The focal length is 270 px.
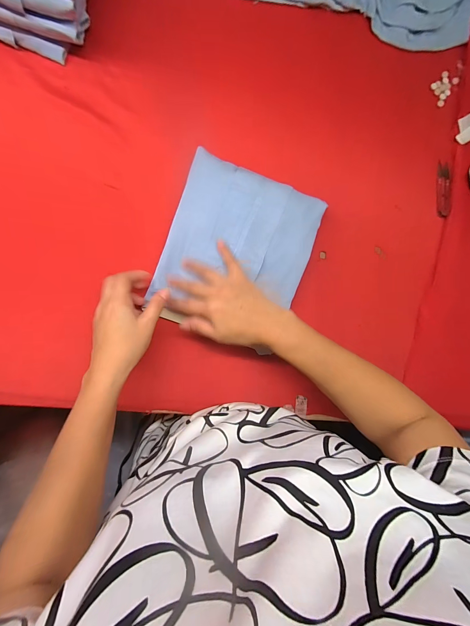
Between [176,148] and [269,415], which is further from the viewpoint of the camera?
[176,148]

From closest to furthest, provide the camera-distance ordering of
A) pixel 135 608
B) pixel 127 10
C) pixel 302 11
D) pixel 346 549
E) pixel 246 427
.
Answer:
pixel 135 608
pixel 346 549
pixel 246 427
pixel 127 10
pixel 302 11

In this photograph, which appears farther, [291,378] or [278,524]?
[291,378]

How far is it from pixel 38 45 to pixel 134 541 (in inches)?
23.37

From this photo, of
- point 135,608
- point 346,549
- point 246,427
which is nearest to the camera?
point 135,608

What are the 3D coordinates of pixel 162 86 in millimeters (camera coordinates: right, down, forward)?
(-111, -346, 417)

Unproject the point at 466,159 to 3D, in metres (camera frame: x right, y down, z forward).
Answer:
(0.415, -0.276, 0.489)

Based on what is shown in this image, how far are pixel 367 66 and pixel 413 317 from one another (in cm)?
44.6

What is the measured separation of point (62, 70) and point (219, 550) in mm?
596

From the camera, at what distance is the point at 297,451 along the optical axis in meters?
0.23

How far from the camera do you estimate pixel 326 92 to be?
18.14 inches

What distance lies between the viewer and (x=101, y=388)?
0.939 ft

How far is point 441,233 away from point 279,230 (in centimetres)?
31.2

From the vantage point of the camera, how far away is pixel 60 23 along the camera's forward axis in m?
0.35

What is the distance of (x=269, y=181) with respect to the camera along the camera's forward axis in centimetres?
39.9

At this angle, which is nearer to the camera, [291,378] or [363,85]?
[291,378]

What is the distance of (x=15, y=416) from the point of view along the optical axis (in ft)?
4.01

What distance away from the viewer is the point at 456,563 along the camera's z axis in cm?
16.2

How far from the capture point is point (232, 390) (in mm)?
414

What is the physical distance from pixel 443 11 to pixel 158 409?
81.7cm

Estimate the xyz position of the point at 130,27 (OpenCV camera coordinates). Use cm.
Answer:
(-15.6, -42.7, 40.9)

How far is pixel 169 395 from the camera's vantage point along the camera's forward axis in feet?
1.32

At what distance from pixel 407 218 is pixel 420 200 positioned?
0.141ft
